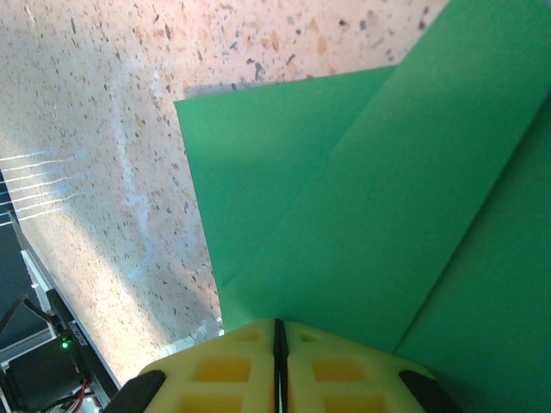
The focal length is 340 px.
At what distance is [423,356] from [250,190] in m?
0.05

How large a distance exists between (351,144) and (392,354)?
0.140 feet

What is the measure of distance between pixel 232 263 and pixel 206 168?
2.9 cm

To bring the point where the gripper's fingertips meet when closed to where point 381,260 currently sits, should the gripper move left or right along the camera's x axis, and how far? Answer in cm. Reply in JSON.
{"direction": "right", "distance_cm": 1.9}

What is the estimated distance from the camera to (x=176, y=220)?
0.12 meters

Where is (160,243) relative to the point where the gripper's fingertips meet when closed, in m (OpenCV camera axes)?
(-0.049, -0.021, 0.045)

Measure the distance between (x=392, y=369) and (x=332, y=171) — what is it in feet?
0.13

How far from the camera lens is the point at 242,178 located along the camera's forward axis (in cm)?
8.5

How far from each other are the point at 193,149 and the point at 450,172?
69mm

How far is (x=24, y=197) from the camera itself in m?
0.38

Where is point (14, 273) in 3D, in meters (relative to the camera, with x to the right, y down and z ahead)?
(-0.476, 0.115, 0.604)

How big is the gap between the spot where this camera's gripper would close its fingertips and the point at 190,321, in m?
0.06

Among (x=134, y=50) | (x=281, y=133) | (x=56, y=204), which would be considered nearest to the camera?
(x=281, y=133)

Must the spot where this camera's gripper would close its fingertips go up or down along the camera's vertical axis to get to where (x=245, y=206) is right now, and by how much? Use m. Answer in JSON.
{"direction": "up", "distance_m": 0.035}

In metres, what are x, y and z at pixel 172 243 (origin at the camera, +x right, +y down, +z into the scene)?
(-0.040, 0.013, 0.130)

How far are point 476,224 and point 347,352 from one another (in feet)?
0.12

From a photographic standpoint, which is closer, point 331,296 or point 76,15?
point 331,296

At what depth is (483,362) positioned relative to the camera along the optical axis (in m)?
0.06

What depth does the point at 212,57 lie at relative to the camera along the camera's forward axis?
80 millimetres

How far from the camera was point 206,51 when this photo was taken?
8.1cm

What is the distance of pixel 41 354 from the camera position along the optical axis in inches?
14.21

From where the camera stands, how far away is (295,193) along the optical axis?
7.4 centimetres

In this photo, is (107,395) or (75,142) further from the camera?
(107,395)

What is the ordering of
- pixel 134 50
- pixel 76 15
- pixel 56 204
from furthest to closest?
pixel 56 204 → pixel 76 15 → pixel 134 50

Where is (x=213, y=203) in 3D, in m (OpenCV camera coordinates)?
(-0.018, -0.002, 0.097)

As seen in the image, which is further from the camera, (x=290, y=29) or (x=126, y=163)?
(x=126, y=163)

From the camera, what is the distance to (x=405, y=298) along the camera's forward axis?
63 mm
